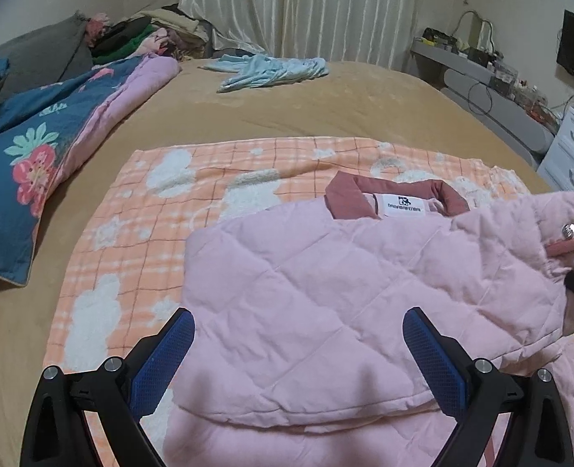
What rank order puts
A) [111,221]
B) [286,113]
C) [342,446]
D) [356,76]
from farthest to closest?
[356,76]
[286,113]
[111,221]
[342,446]

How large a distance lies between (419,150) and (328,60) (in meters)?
2.20

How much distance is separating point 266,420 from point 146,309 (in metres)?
0.19

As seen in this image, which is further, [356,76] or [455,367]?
[356,76]

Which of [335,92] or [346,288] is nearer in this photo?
[346,288]

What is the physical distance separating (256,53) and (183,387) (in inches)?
93.92

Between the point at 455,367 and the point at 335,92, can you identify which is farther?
the point at 335,92

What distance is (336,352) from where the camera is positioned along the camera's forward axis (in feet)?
0.55

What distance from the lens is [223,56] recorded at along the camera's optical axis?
1062 mm

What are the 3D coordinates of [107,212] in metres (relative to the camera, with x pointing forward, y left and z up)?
(0.357, 0.305, 0.038)

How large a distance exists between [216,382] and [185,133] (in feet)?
1.77

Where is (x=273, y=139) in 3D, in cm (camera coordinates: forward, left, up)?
(49.8, 2.8, 19.0)

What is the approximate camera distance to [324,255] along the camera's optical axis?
22.4 centimetres

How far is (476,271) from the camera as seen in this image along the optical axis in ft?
0.60

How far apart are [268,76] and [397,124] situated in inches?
18.48

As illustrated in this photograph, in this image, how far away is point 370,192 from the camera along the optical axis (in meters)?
0.36

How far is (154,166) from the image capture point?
1.406 feet

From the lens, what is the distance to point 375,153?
1.507ft

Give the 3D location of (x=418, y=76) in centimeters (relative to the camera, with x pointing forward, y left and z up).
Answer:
(213.7, -140.9, 172.6)

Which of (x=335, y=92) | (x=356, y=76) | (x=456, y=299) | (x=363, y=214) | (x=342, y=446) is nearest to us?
(x=342, y=446)

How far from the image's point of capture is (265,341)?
0.18 m

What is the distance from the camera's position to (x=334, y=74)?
97.2 cm

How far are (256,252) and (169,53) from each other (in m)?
1.84
